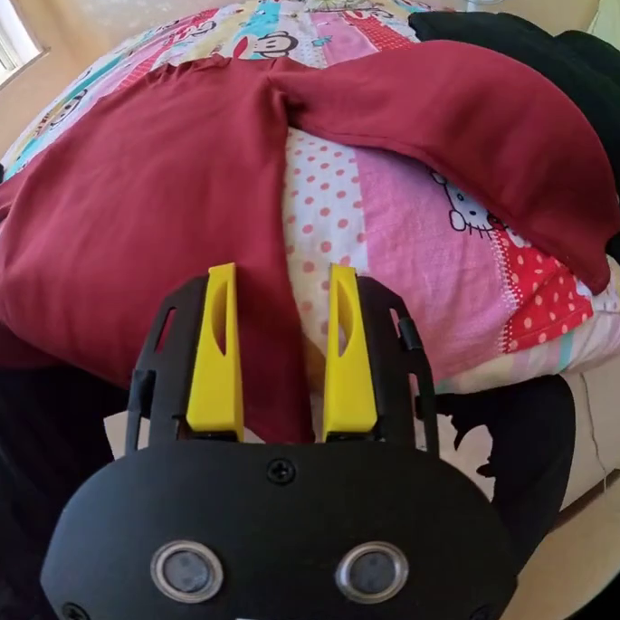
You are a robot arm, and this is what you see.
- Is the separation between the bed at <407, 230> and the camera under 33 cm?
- yes
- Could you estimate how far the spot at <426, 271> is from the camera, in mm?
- 181 mm
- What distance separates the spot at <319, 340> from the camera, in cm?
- 17.8 cm
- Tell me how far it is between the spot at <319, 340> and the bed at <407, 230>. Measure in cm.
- 11.2 cm
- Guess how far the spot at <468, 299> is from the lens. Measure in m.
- 0.175 m
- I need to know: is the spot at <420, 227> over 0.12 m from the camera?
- yes
